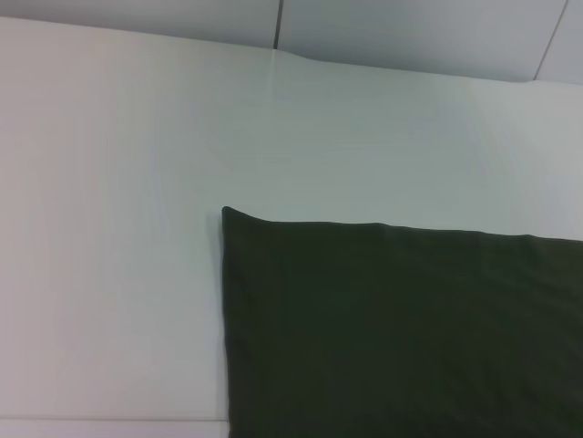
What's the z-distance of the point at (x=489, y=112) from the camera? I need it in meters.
0.706 m from the camera.
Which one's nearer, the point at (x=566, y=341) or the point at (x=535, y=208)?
The point at (x=566, y=341).
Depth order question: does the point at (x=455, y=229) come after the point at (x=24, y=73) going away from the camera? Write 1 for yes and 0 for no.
0
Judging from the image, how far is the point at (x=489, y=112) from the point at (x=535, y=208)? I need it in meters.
Roughly 0.212 m in a straight line.
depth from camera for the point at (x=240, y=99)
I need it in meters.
Roughly 0.632 m.
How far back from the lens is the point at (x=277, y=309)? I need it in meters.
The depth is 0.376 m.
